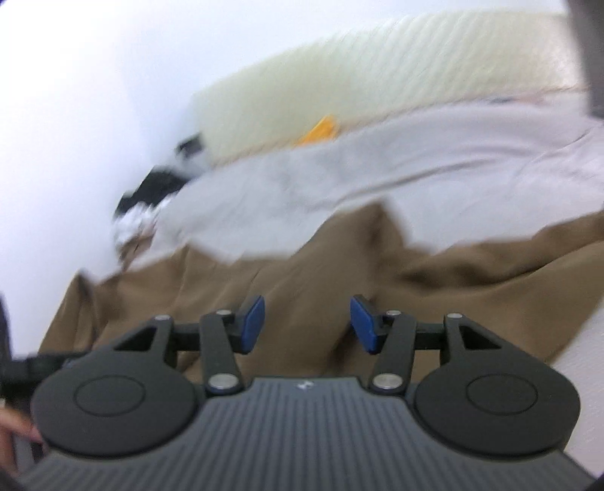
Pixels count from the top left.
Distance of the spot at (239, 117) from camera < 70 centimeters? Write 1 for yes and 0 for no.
0
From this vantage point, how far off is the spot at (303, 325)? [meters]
It's about 0.229 meters away.
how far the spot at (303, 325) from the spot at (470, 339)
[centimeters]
Somewhere around 16.9 centimeters.
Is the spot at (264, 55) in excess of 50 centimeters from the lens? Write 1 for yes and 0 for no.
1
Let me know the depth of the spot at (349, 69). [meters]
The depth is 0.931 meters.
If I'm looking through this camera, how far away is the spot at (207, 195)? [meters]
Depth: 0.907 meters.
